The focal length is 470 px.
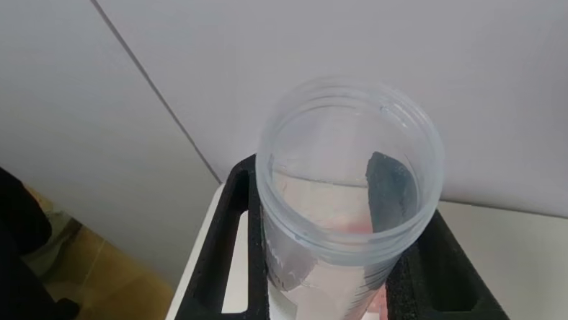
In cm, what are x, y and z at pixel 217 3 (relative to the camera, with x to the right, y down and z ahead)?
(-3.8, -8.8, 26.7)

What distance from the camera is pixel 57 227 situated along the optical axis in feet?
4.490

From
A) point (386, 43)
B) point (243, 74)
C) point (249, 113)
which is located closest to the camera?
point (386, 43)

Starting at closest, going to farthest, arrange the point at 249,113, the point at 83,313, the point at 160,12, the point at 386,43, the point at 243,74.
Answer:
the point at 386,43
the point at 160,12
the point at 243,74
the point at 249,113
the point at 83,313

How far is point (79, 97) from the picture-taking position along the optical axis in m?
0.403

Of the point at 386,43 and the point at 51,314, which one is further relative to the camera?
the point at 51,314

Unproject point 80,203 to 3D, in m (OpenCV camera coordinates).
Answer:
(-0.312, 0.067, 0.707)

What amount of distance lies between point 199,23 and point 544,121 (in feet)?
0.708

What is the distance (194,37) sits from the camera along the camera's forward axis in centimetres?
29.8

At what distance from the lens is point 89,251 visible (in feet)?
4.475

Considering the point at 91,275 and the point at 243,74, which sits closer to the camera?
the point at 243,74

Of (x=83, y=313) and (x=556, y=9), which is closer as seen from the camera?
(x=556, y=9)

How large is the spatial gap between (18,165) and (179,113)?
0.358 meters

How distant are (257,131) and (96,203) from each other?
40.6 cm

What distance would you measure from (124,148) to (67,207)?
34.2cm

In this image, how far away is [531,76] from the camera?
252 millimetres

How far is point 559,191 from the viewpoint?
335 millimetres

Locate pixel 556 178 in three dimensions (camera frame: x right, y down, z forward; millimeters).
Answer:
(191, 13, 324)

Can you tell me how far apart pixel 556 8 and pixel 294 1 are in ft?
0.411

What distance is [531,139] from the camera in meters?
0.297

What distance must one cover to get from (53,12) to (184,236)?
0.447m

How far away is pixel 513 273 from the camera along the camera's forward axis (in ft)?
1.157

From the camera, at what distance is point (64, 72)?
0.373m
